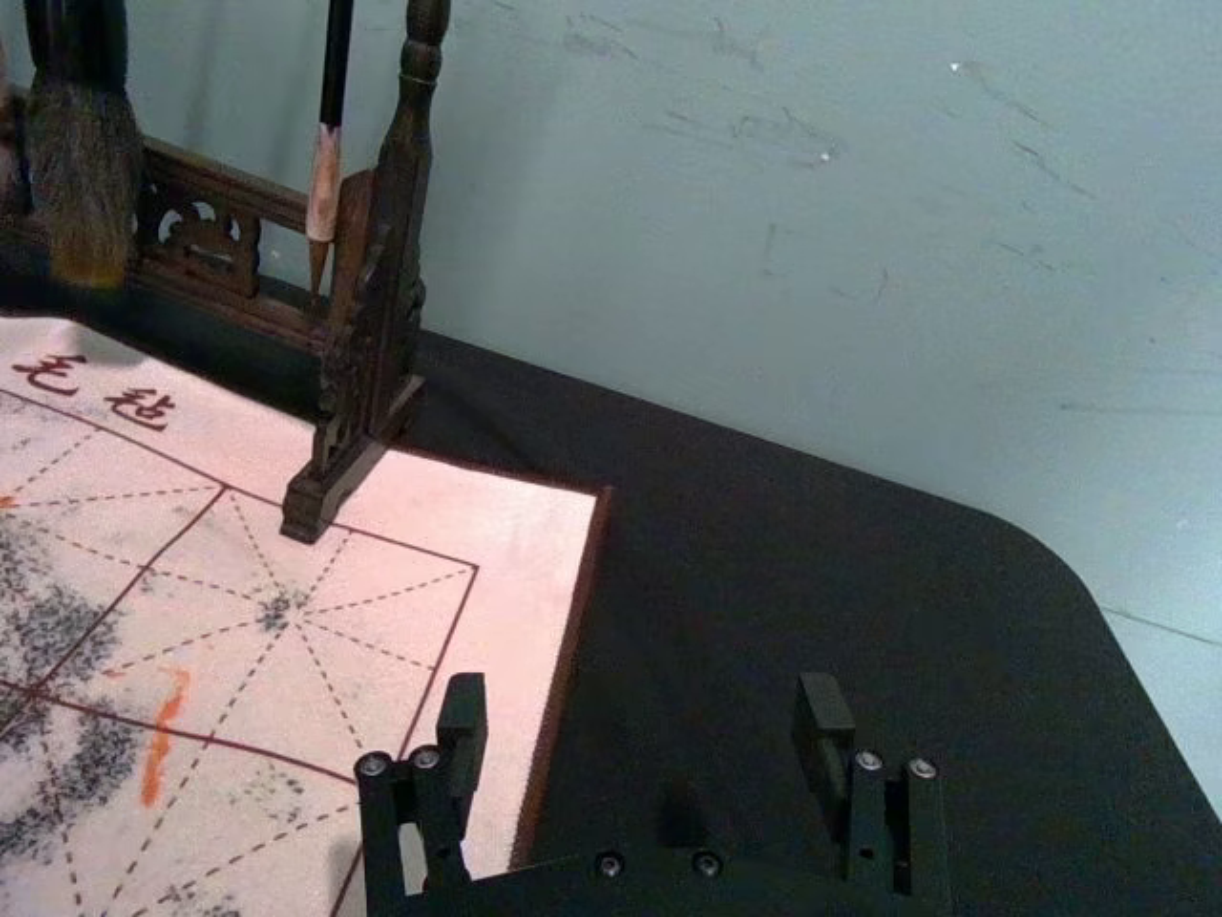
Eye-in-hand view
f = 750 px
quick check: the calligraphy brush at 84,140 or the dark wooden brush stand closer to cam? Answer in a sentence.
That's the calligraphy brush.

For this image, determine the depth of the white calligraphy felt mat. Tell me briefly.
Somewhere near 0.218 meters.

